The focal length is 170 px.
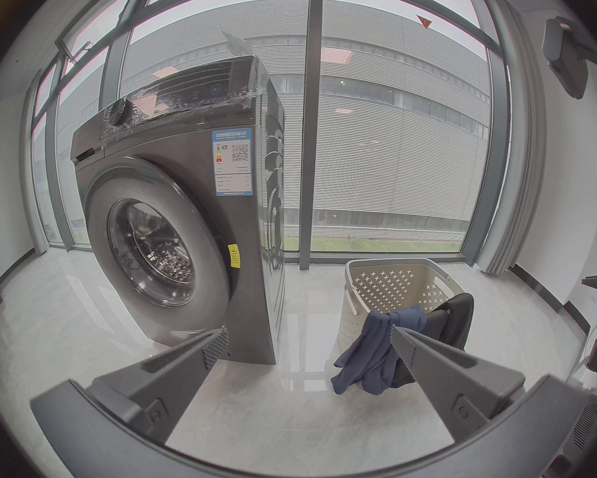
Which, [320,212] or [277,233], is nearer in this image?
[277,233]

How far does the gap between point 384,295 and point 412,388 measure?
380mm

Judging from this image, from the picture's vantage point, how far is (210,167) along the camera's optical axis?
0.263m

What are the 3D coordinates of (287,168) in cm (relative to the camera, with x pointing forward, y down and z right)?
(95.6, -40.1, -6.6)

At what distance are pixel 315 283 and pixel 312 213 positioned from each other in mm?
401

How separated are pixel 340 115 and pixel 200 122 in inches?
35.62

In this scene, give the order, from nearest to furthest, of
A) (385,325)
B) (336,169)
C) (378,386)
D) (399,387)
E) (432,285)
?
(385,325), (378,386), (399,387), (432,285), (336,169)

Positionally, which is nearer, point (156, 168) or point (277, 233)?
point (156, 168)

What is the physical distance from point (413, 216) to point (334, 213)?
1.962 ft

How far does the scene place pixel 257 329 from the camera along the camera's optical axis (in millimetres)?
438

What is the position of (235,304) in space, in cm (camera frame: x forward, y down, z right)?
(39.8, 15.9, -15.5)

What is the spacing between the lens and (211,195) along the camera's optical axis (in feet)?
0.933

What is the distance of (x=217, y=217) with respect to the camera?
0.302m

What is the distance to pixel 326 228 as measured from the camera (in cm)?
116.2

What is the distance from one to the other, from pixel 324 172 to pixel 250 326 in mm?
900

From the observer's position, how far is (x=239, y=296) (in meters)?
0.384

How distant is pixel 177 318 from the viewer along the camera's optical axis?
42.5 cm

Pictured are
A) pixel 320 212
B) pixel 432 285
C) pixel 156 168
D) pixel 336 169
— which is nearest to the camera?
pixel 156 168

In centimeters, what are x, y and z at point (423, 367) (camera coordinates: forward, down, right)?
(5.9, 6.1, 5.9)

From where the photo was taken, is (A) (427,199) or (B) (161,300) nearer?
(B) (161,300)

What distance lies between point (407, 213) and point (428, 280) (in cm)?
69.7

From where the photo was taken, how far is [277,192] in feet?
1.591

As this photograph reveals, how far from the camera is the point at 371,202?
3.535 ft
